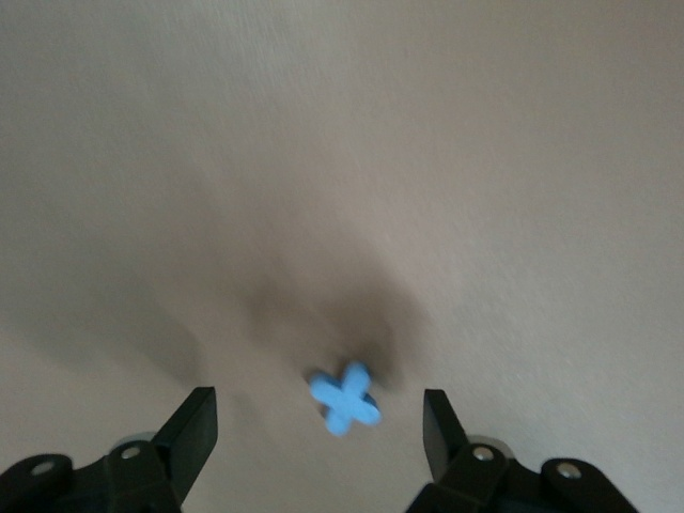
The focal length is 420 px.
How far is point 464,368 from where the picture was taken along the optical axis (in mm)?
170

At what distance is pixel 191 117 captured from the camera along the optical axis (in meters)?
0.149

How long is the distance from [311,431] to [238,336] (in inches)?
1.98

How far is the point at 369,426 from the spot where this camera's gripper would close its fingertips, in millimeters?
23

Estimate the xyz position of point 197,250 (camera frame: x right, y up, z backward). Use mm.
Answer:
(-56, 4, -157)

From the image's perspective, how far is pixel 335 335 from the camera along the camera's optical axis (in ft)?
0.541

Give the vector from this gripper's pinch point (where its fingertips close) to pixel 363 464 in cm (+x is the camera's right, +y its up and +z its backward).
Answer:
(1.8, -2.4, -1.1)

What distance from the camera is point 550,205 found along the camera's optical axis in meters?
0.160

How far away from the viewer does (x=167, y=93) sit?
14.7cm

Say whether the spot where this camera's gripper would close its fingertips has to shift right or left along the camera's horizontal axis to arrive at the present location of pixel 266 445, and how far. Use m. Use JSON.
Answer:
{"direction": "left", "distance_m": 0.022}

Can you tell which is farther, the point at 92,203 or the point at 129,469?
the point at 92,203

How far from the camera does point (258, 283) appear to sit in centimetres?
16.0

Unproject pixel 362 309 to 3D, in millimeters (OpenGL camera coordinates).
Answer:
(7, -19, -163)

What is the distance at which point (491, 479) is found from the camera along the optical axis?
0.321 ft

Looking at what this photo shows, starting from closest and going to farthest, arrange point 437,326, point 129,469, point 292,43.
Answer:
point 129,469
point 292,43
point 437,326

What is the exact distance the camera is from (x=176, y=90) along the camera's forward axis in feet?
0.482

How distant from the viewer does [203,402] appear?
0.141 meters

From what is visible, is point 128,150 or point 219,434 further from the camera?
point 219,434

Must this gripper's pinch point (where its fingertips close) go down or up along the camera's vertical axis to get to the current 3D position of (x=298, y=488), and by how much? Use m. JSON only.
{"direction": "down", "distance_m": 0.035}

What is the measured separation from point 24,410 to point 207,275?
0.094 meters

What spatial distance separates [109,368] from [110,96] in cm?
10.3

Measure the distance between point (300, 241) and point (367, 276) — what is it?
29 millimetres

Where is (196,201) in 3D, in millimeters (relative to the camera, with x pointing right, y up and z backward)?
(-56, 22, -154)

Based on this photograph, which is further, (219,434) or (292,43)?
(219,434)

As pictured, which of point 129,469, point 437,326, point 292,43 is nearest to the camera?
point 129,469

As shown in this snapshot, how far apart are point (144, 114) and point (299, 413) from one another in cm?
12.9
